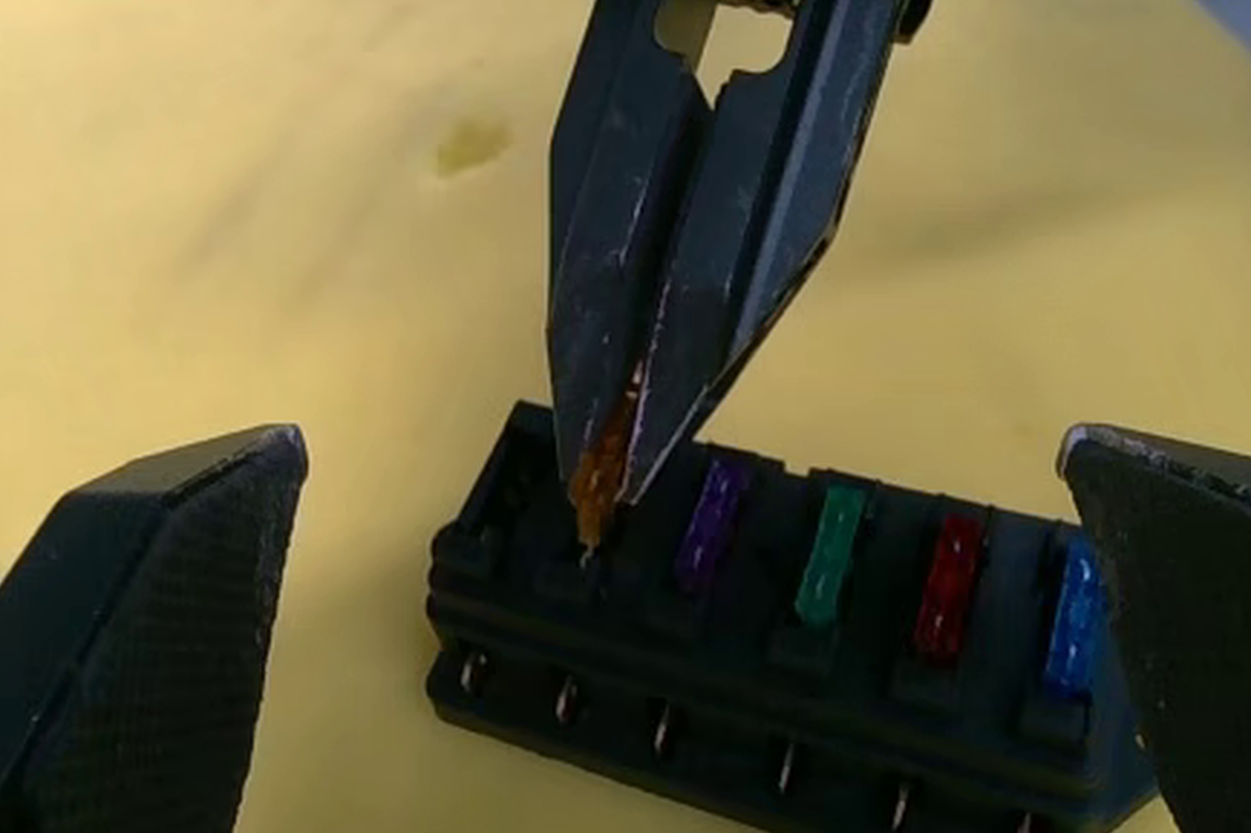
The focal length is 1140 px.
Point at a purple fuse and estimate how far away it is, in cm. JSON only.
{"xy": [713, 517], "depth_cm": 15.0}
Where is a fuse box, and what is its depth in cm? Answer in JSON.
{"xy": [854, 664], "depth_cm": 14.2}
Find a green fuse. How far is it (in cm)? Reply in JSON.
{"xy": [817, 603], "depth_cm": 14.2}
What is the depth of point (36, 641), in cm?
6.4
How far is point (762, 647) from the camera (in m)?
0.14
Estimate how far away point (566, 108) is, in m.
0.14
